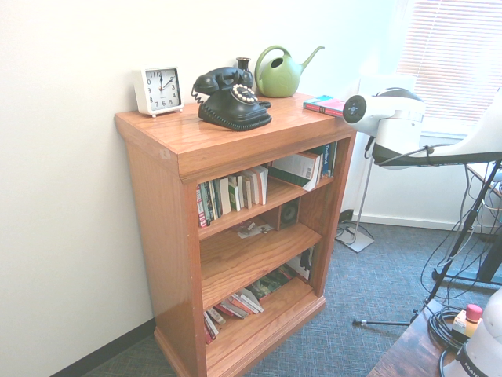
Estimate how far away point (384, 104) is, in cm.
72.7
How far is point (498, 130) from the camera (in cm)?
57.0
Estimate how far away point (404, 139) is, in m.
0.715
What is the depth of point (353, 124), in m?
0.761
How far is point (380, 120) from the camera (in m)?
0.754
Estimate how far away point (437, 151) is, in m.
0.663
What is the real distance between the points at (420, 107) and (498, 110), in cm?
16.1
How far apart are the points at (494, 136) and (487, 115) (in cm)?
4.0
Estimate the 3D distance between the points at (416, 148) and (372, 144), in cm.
19.0
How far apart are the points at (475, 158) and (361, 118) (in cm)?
24.3
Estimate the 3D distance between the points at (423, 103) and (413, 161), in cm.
13.4
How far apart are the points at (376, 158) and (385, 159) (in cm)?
2.4
